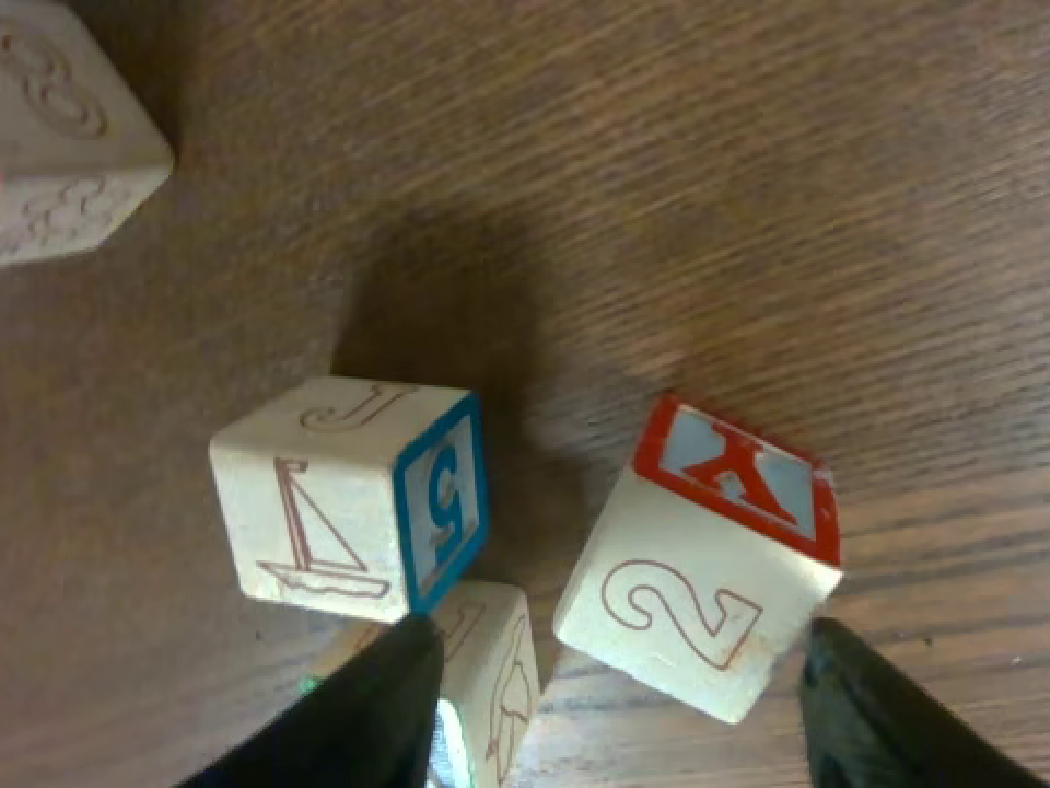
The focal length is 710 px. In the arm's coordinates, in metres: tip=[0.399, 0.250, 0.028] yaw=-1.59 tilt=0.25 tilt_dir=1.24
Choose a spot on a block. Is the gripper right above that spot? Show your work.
Block: at (707, 570)
Going straight down, the gripper lands at: (622, 636)
Error right in the image ≈ 0.011 m
Error up in the image ≈ 0.012 m
Image right, in the arm's axes = (cos(yaw), sin(yaw)) = (cos(-1.59), sin(-1.59)) = (-0.019, -1.000)
Image up, in the arm's axes = (-sin(yaw), cos(yaw)) = (1.000, -0.019)
Move = error right · image right + error up · image up = 0.011 · (-0.019, -1.000) + 0.012 · (1.000, -0.019) = (0.012, -0.011) m
Target = tip + move = (0.399, 0.250) + (0.012, -0.011) = (0.411, 0.239) m
Distance to move = √(0.012² + (-0.011)²) = 0.016 m
Lined up (within 0.02 m)? 0.016 < 0.02, so yes
